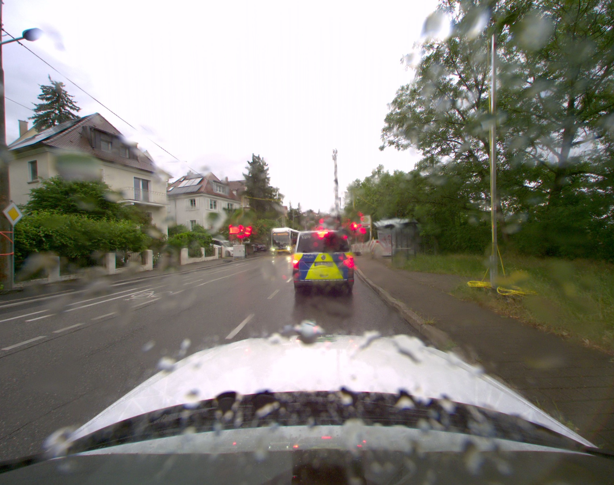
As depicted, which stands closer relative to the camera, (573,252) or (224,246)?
(573,252)

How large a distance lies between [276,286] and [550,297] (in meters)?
7.14

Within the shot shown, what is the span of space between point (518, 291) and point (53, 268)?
14.5m

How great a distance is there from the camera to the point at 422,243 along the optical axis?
21.7 m

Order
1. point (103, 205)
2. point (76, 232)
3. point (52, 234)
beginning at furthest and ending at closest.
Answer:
point (103, 205)
point (76, 232)
point (52, 234)

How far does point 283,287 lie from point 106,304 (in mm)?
4841

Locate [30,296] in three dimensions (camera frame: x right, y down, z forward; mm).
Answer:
(-8172, 1568, 7454)

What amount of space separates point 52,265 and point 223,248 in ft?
47.6

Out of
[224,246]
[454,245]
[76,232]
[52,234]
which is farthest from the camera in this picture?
[224,246]

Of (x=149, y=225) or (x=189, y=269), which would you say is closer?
(x=189, y=269)

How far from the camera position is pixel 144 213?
21.7 meters

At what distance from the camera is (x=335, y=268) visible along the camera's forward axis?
275 inches

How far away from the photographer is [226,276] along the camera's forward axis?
11.6m

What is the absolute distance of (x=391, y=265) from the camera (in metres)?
13.2

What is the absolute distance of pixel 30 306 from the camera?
21.2 ft

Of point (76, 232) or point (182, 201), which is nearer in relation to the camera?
point (76, 232)

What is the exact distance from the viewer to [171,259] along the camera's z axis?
68.0 ft

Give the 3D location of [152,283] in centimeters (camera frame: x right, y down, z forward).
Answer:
(-622, 162, 1001)

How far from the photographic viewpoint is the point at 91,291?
8.39 meters

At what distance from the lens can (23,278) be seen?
874cm

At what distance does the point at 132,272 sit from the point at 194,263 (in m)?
5.60

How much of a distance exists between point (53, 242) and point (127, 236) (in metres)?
3.15

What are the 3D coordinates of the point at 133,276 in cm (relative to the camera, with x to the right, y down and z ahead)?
(-825, 159, 1185)
